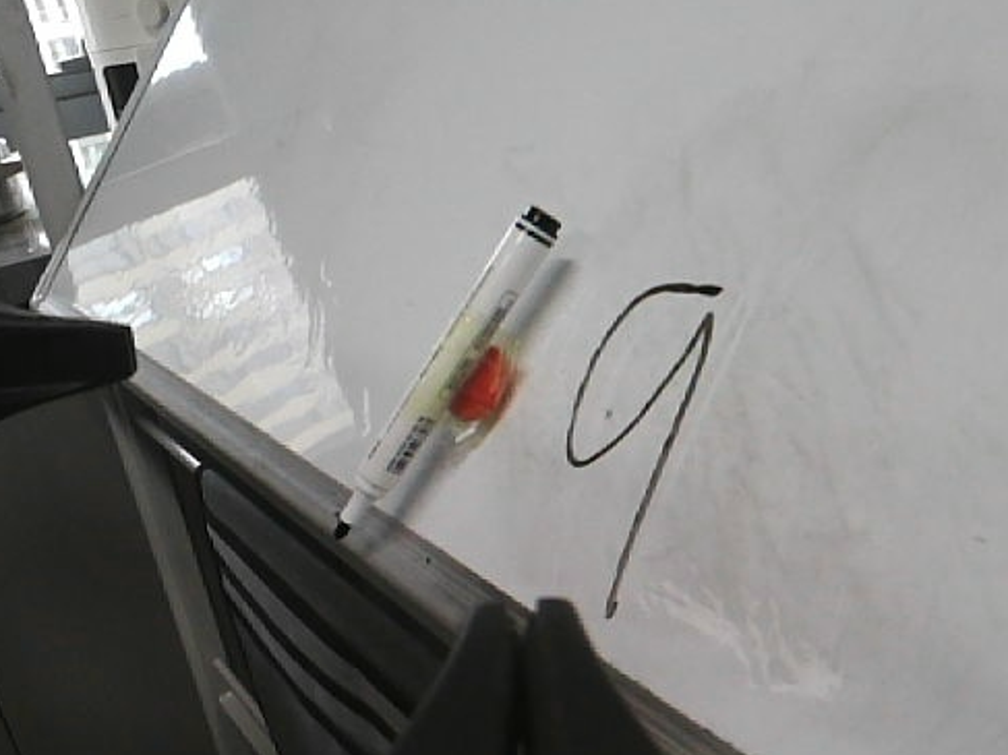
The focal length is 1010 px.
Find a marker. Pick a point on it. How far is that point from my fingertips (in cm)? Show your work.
Where the fingertips would meet: at (531, 673), depth ~ 11.7 cm
Marker: at (510, 269), depth ~ 34.4 cm
Forward = object depth - fingertip depth = 34.4 - 11.7 = 22.7 cm
Right of the fingertips ~ -0.6 cm
Down from the fingertips ~ -7.6 cm
Straight-line distance = sqrt(forward**2 + right**2 + down**2) = sqrt(22.7**2 + (-0.6)**2 + (-7.6)**2) = 23.9 cm
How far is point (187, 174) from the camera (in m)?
0.681
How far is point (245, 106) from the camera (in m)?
0.643
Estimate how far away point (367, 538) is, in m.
0.383
